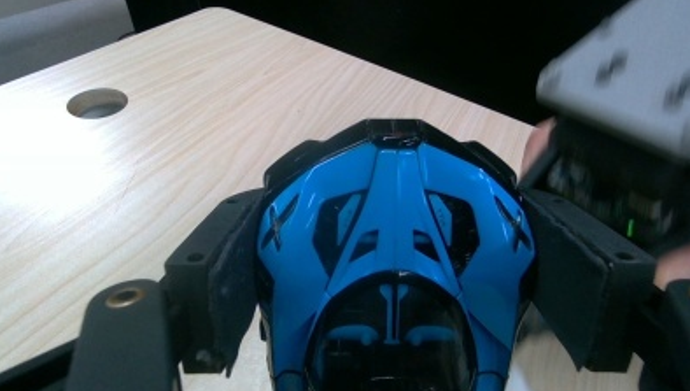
What's the length of the vector from point (190, 249) to point (417, 349)? In cm, please. Answer in a sentence.

It comes to 4.7 centimetres.

Is it the case that point (190, 249) lies farther from the camera than point (13, 0)?

nope

Is point (417, 349) out past 3 centimetres from the camera?

yep

Give me the difference in range between point (263, 121) and point (591, 93), the first being farther. In cm, please. Tell me briefly.

23.8 centimetres.

Please determine how far apart point (380, 83) and point (591, 93) are. In cm, please. Tell me briefly.

Just about 33.1 centimetres.

Which lies at the greater depth: point (606, 102) or point (380, 83)? Answer in a sentence.

Point (380, 83) is the farther one.

